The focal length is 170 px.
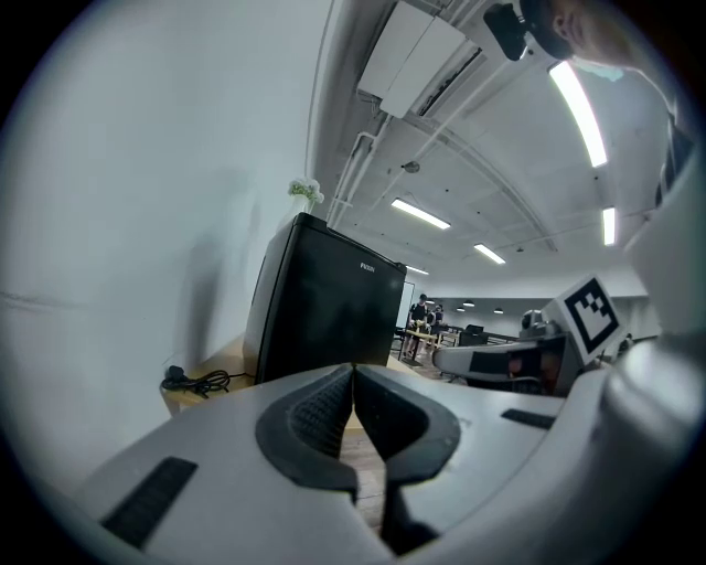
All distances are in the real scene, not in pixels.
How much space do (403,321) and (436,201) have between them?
2753 millimetres

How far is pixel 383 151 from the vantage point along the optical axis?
2.381m

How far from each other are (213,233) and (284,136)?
1.985 feet

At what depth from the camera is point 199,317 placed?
0.401m

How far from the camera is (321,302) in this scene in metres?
0.380

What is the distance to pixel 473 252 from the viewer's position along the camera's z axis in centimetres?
452.7

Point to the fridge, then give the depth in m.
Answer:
[325,309], 0.387 m

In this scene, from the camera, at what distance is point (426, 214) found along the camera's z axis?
2719mm

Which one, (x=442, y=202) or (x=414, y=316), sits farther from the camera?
(x=414, y=316)

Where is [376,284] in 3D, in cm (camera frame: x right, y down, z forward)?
(7.2, 0.4, 48.3)

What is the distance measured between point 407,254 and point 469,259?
209.3cm

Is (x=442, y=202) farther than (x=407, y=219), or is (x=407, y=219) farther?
(x=407, y=219)

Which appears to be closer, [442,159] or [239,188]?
[239,188]

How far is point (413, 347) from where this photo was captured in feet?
12.645

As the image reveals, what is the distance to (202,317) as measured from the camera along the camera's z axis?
16.60 inches

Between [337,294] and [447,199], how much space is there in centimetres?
389.0

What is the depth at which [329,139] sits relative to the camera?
6.625 feet

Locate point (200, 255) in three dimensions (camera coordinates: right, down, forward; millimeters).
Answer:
(-416, -75, 360)
